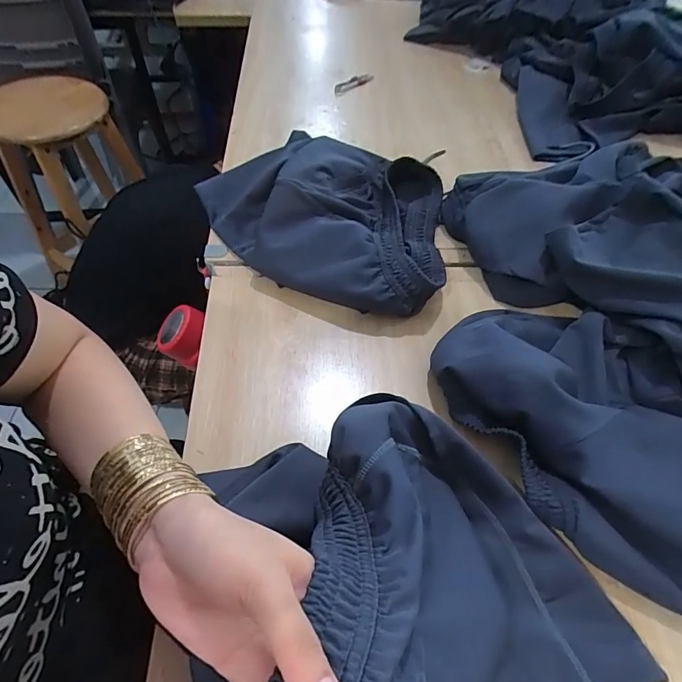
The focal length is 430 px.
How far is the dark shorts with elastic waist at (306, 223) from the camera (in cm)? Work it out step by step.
Edge pixels: (197, 192), (440, 254)
Real size ≈ 33.6 cm
Size in pixels = √((440 − 197)² + (254 − 192)²) = 251 px
Depth = focal length × real size / size in pixels = 430 × 33.6 / 251 = 57.6 cm
